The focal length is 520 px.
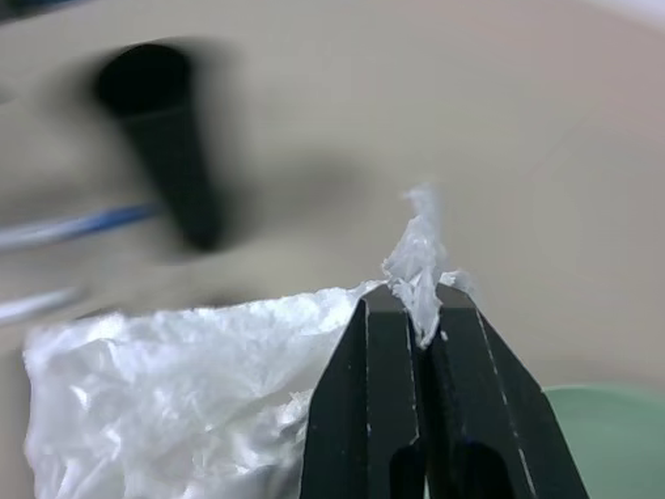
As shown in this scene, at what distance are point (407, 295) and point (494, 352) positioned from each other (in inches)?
0.71

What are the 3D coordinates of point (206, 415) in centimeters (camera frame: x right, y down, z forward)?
(-2.6, 3.4, 10.6)

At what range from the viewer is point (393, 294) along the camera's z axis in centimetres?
8.7

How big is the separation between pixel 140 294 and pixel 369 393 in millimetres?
265

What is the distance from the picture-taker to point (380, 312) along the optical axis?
0.08 m

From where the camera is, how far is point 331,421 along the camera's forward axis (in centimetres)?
6.5

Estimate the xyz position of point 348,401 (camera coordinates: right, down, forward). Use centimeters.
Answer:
(0.2, 2.0, 6.7)

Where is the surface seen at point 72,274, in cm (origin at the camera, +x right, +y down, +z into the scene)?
(-16.0, 1.6, 32.0)

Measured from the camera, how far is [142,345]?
4.44 inches

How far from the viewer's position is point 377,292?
8.6cm

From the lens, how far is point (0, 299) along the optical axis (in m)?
0.31

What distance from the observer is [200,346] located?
0.11m

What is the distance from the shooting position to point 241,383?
106mm

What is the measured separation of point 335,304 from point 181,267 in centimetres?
22.7

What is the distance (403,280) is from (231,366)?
0.137 feet

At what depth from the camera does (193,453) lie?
0.10 metres
